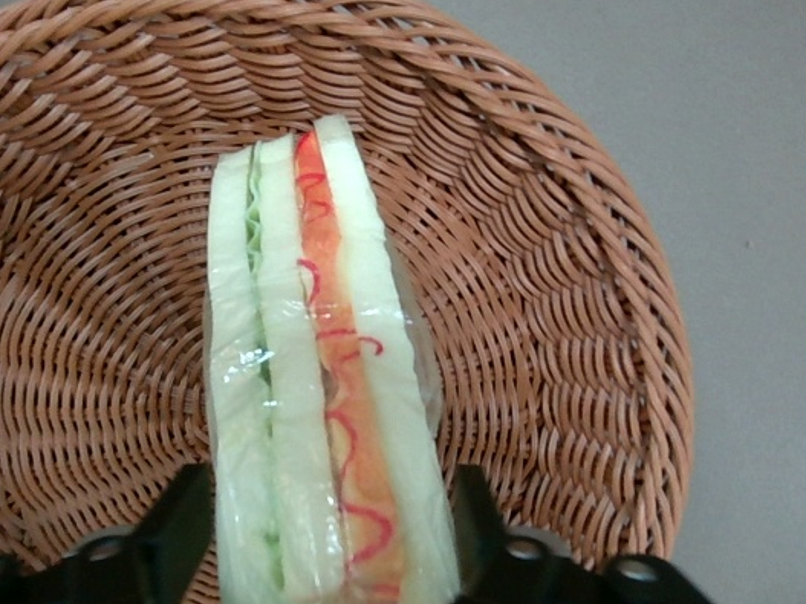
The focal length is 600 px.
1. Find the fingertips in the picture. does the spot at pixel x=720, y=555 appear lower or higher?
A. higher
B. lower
B
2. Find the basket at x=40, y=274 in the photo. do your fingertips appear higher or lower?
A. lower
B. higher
A
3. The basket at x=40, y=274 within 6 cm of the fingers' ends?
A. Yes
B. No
B
